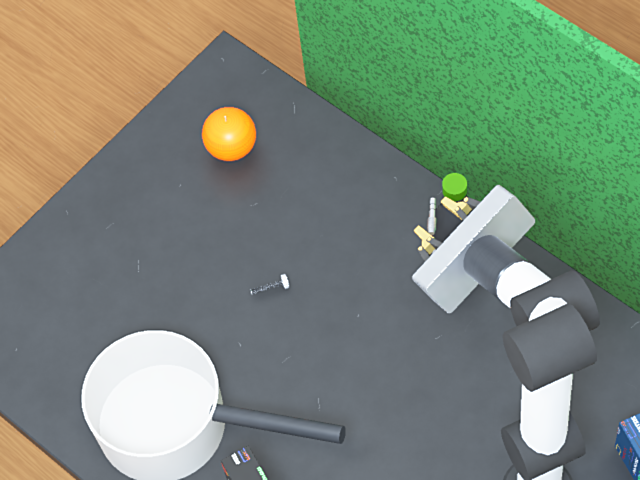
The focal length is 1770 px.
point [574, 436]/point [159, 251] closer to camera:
point [574, 436]
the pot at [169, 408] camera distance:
2.28 metres
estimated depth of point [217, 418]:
2.17 metres
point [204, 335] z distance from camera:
2.33 metres
